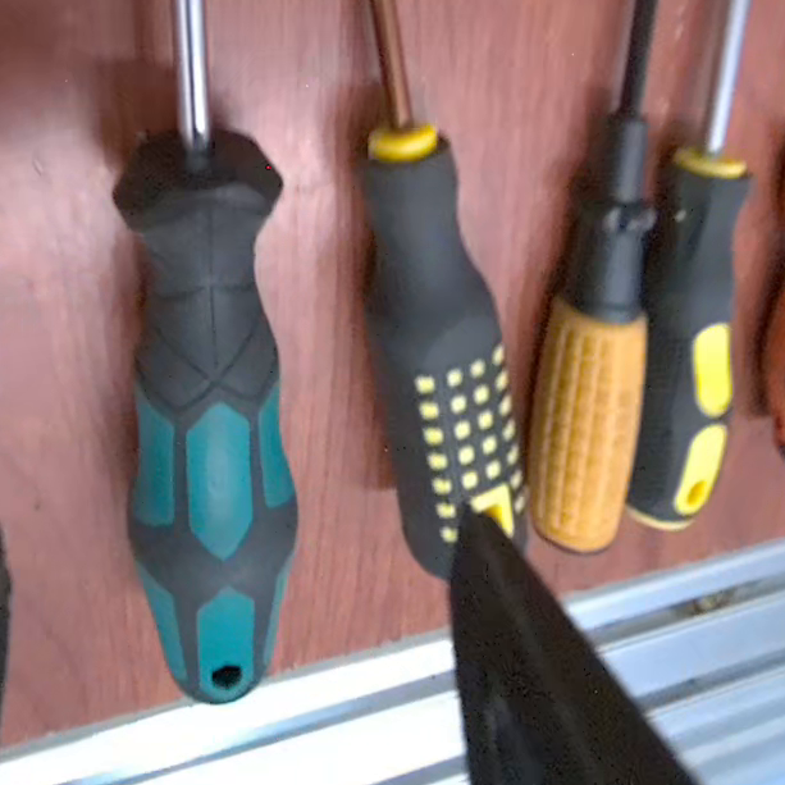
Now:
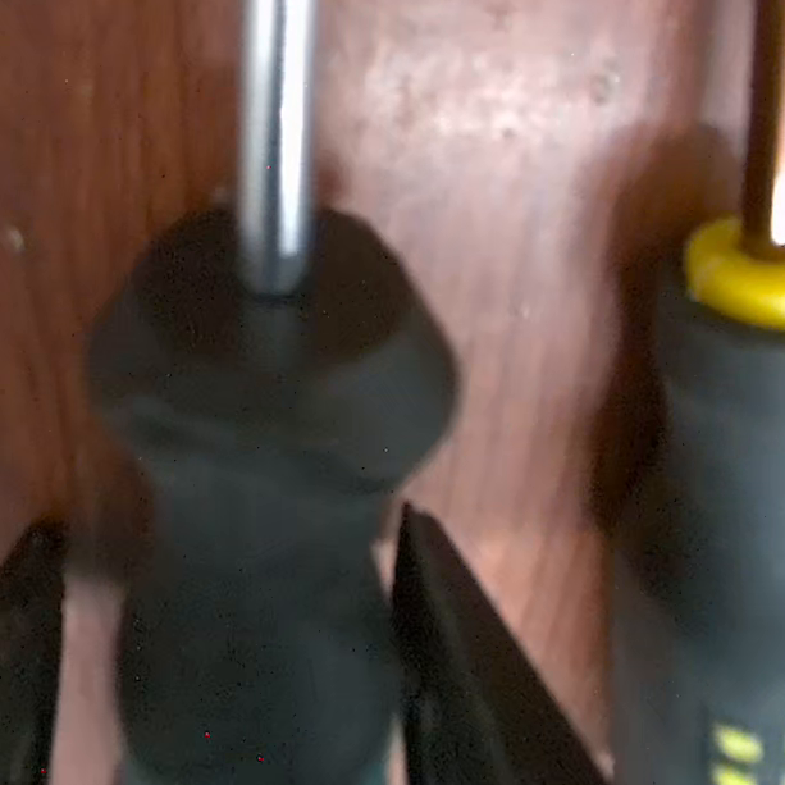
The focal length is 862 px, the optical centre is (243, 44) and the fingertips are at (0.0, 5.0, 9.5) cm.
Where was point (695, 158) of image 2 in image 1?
[368, 95]
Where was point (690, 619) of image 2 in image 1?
[392, 321]
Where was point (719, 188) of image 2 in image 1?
[380, 109]
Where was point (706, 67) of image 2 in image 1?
[363, 50]
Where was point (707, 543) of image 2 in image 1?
[394, 281]
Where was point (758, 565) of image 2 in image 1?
[417, 283]
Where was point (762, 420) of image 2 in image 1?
[404, 206]
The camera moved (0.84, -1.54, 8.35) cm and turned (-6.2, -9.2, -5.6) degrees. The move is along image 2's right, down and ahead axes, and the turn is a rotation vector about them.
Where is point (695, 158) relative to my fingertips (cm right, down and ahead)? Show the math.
Match in image 1: (368, 95)
Lens distortion: small
Corrected for the turn = (368, 95) rotated by (6.2, 9.2, 5.6) degrees = (512, 21)
Parallax in x = 512 − 695 = -183 px
Pixels from centre = 512 − 243 = 269 px
Depth = (focal length × move right − pixels from centre × move ahead) / parallax = (862 × 0.84 − 269 × 8.35) / (-183) = (724.08 − 2246.15) / (-183) = -1522.07 / (-183) = 8.3 cm
Right of the camera = (x − centre x) × depth / focal length = (695 − 243) × 8.3 / 862 = 4.4 cm
Down from the camera = (y − centre y) × depth / focal length = (158 − 44) × 8.3 / 862 = 1.1 cm
Offset = (right, down, depth) − fingertips = (4.4, 1.1, 8.3) − (0.0, 5.0, 9.5) = (4.4, -3.9, -1.2) cm
Between the fingers? no
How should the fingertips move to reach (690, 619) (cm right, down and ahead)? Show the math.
Match in image 1: (392, 321)
Lens distortion: small
Corrected for the turn = (392, 321) rotated by (6.2, 9.2, 5.6) degrees = (509, 250)
Parallax in y = 250 − 619 = -369 px
Pixels from centre = 250 − 44 = 206 px
Depth = (focal length × move down − pixels from centre × move ahead) / parallax = (862 × (-1.54) − 206 × 8.35) / (-369) = (-1327.48 − 1720.1) / (-369) = -3047.58 / (-369) = 8.3 cm
Right of the camera ≈ 4.3 cm
Down from the camera ≈ 5.2 cm
Offset = (right, down, depth) − fingertips = (4.3, 5.2, 8.3) − (0.0, 5.0, 9.5) = (4.3, 0.2, -1.2) cm
Between the fingers? maybe
